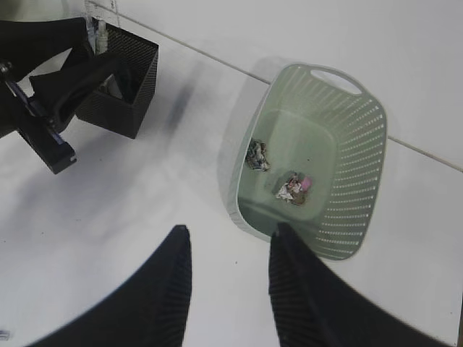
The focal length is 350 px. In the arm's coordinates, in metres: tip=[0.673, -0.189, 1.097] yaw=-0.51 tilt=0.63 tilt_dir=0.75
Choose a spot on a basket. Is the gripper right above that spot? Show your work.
Basket: at (322, 131)
Spot straight below the gripper: (166, 225)
Error right in the picture: about 0.212 m
Error up in the picture: about 0.127 m
Picture right, in the arm's axes = (cos(yaw), sin(yaw)) = (cos(-0.51), sin(-0.51)) = (0.873, -0.488)
Picture up, in the arm's axes = (-sin(yaw), cos(yaw)) = (0.488, 0.873)
Move = error right * picture right + error up * picture up = 0.212 * (0.873, -0.488) + 0.127 * (0.488, 0.873) = (0.247, 0.007) m
Target = tip + move = (0.673, -0.189) + (0.247, 0.007) = (0.920, -0.182) m
Length of the move = sqrt(0.247^2 + 0.007^2) = 0.247 m
Lined up (within 0.02 m)? 0.247 >= 0.02, so no
